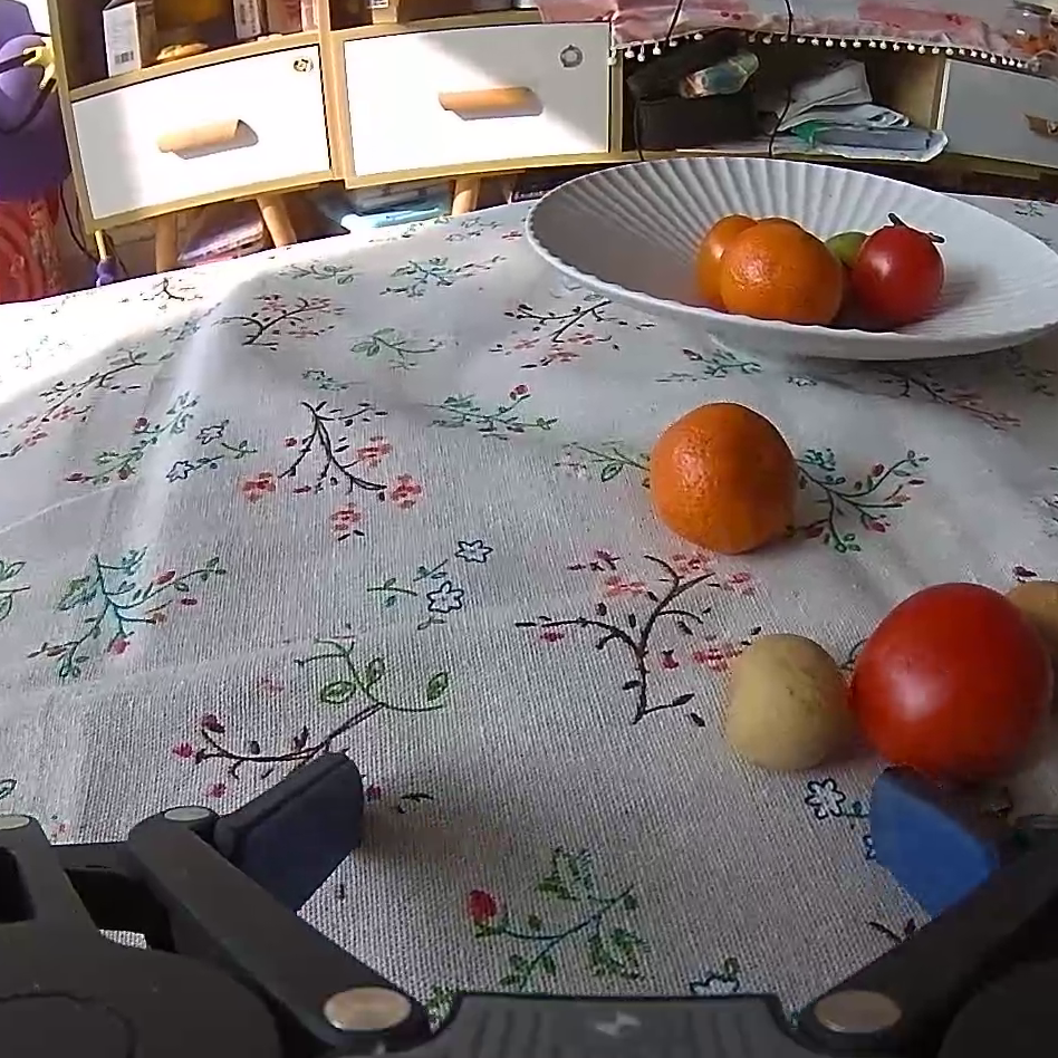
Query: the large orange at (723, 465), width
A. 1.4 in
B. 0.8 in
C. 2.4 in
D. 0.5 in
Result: A. 1.4 in
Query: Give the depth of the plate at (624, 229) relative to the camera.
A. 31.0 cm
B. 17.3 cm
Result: A. 31.0 cm
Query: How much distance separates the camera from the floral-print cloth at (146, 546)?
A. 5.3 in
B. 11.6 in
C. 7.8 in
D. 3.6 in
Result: C. 7.8 in
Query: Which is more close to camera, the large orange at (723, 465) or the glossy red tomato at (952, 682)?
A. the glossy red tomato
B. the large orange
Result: A. the glossy red tomato
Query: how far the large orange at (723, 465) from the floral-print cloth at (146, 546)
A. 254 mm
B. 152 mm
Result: B. 152 mm
